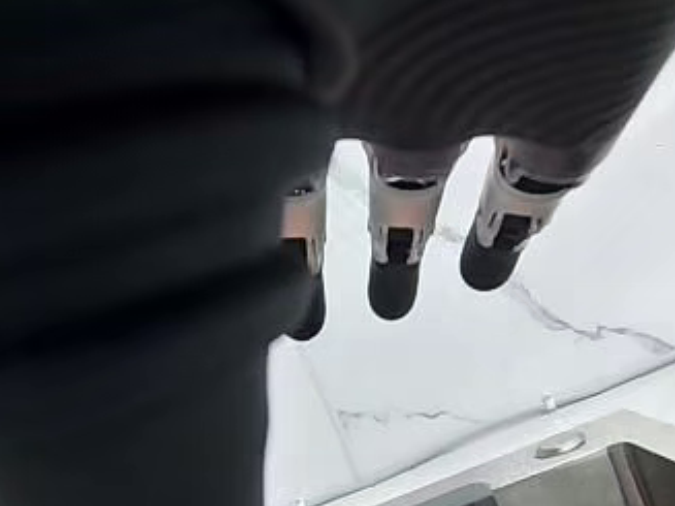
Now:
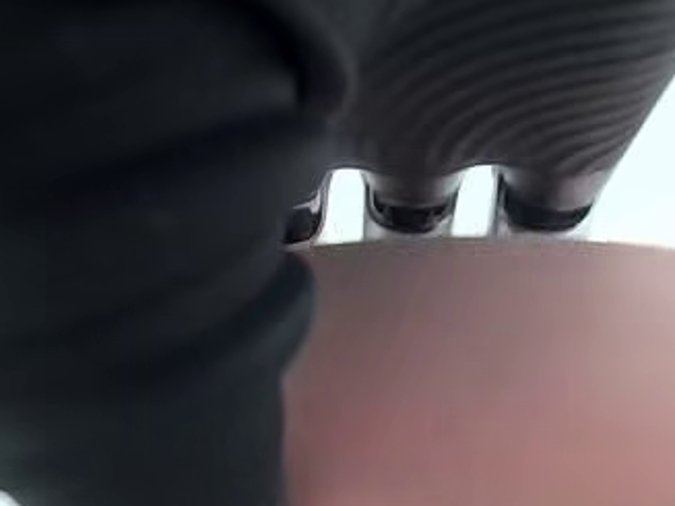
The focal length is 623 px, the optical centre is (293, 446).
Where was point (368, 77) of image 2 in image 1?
on the gripper
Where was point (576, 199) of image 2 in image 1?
on the gripper
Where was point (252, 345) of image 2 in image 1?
on the gripper
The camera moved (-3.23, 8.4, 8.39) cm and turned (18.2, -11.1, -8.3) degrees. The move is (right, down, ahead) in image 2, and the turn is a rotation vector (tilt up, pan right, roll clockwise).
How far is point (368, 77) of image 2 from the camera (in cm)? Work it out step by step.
In image 1: it moves with the camera, so can't triangulate
Estimated depth ≈ 6.8 cm
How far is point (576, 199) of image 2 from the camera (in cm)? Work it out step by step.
In image 1: it moves with the camera, so can't triangulate
Estimated depth ≈ 9.5 cm
